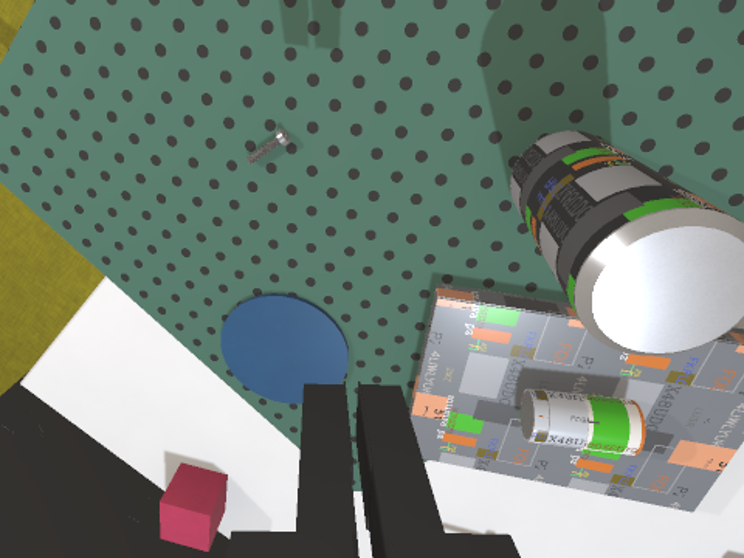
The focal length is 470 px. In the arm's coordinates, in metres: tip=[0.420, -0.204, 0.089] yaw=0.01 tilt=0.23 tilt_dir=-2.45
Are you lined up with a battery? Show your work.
Battery: at (582, 422)
Spot straight below the gripper: (387, 202)
Error right in the image ≈ 0.126 m
Error up in the image ≈ -0.110 m
Image right, in the arm's axes = (cos(yaw), sin(yaw)) = (cos(0.01), sin(0.01)) = (1.000, 0.010)
Image up, in the arm's axes = (-sin(yaw), cos(yaw)) = (-0.010, 1.000)
Move = error right × image right + error up × image up = 0.126 × (1.000, 0.010) + (-0.110) × (-0.010, 1.000) = (0.127, -0.109) m
Goal = tip + move = (0.420, -0.204) + (0.127, -0.109) = (0.547, -0.313) m
Length of the move = √(0.127² + (-0.109)²) = 0.167 m
Lined up (within 0.02 m)? 0.167 ≥ 0.02, so no
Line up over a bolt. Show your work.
Bolt: at (270, 146)
Spot straight below the gripper: (387, 202)
Error right in the image ≈ -0.071 m
Error up in the image ≈ 0.032 m
Image right, in the arm's axes = (cos(yaw), sin(yaw)) = (cos(0.01), sin(0.01)) = (1.000, 0.010)
Image up, in the arm's axes = (-sin(yaw), cos(yaw)) = (-0.010, 1.000)
Move = error right × image right + error up × image up = -0.071 × (1.000, 0.010) + 0.032 × (-0.010, 1.000) = (-0.071, 0.031) m
Goal = tip + move = (0.420, -0.204) + (-0.071, 0.031) = (0.349, -0.173) m
Length of the move = √((-0.071)² + 0.031²) = 0.077 m
Lined up before the move (within 0.02 m)? 0.077 ≥ 0.02, so no
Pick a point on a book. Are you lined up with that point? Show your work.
Book: at (563, 357)
Spot straight below the gripper: (387, 202)
Error right in the image ≈ 0.117 m
Error up in the image ≈ -0.086 m
Image right, in the arm's axes = (cos(yaw), sin(yaw)) = (cos(0.01), sin(0.01)) = (1.000, 0.010)
Image up, in the arm's axes = (-sin(yaw), cos(yaw)) = (-0.010, 1.000)
Move = error right × image right + error up × image up = 0.117 × (1.000, 0.010) + (-0.086) × (-0.010, 1.000) = (0.118, -0.085) m
Goal = tip + move = (0.420, -0.204) + (0.118, -0.085) = (0.538, -0.289) m
Length of the move = √(0.118² + (-0.085)²) = 0.145 m
Lined up (within 0.02 m)? 0.145 ≥ 0.02, so no
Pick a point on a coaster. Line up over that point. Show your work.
Coaster: at (282, 346)
Spot straight below the gripper: (387, 202)
Error right in the image ≈ -0.067 m
Error up in the image ≈ -0.115 m
Image right, in the arm's axes = (cos(yaw), sin(yaw)) = (cos(0.01), sin(0.01)) = (1.000, 0.010)
Image up, in the arm's axes = (-sin(yaw), cos(yaw)) = (-0.010, 1.000)
Move = error right × image right + error up × image up = -0.067 × (1.000, 0.010) + (-0.115) × (-0.010, 1.000) = (-0.066, -0.116) m
Goal = tip + move = (0.420, -0.204) + (-0.066, -0.116) = (0.354, -0.320) m
Length of the move = √((-0.066)² + (-0.116)²) = 0.133 m
Lined up before the move (within 0.02 m)? 0.133 ≥ 0.02, so no
